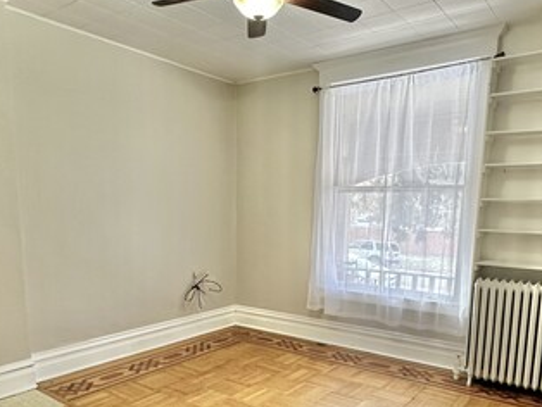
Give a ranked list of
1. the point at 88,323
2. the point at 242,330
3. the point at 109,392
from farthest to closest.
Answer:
1. the point at 242,330
2. the point at 88,323
3. the point at 109,392

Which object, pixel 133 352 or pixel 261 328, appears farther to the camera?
pixel 261 328

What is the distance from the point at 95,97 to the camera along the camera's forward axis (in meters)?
3.59

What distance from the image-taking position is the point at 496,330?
3029mm

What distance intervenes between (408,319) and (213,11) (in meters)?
2.66

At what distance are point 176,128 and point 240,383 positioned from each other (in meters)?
2.36

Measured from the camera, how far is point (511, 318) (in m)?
2.99

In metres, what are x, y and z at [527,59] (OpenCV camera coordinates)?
(1.74, -0.93, 3.25)

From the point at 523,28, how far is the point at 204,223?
2.99 meters

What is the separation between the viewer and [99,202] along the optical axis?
358 cm

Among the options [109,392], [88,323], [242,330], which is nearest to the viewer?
[109,392]

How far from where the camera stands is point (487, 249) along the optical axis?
3300mm

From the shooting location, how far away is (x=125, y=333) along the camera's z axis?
3659 mm

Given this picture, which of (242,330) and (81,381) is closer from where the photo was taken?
(81,381)

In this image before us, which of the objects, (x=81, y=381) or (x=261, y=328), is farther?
(x=261, y=328)

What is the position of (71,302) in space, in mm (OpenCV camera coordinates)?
(-1537, 785, 3337)

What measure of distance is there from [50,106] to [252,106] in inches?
77.6

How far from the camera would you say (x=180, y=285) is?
4.18 metres

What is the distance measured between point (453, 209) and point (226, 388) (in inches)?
84.1

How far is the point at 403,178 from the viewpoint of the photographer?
143 inches

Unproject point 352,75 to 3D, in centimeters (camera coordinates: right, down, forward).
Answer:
(68, -101, 394)

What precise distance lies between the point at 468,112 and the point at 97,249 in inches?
117

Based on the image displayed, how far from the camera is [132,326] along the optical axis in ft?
12.3
